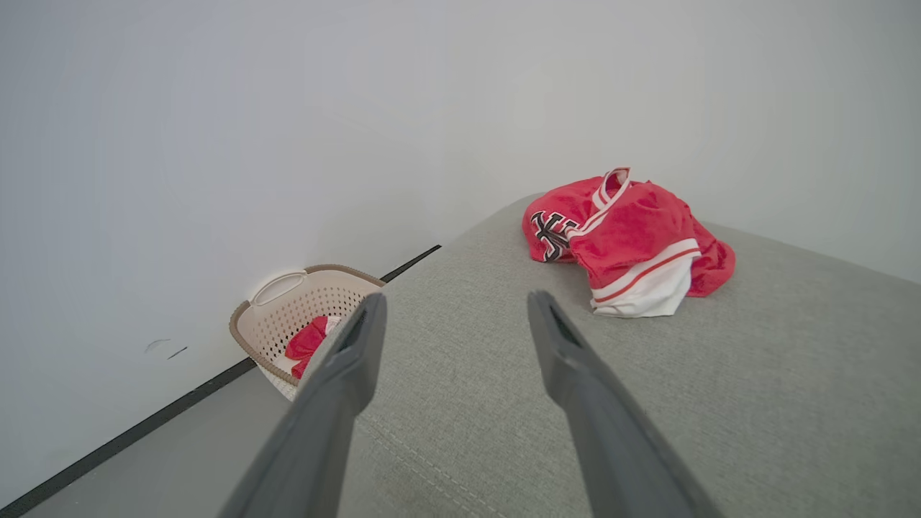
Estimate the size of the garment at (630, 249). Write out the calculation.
True size ≈ 16.6 cm
Endpoints: (558, 187), (684, 296)
Apparent size = √((684 − 558)² + (296 − 187)²) = 167 px
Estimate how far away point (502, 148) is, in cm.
81.0
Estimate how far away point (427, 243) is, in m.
1.079
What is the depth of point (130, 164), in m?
0.515
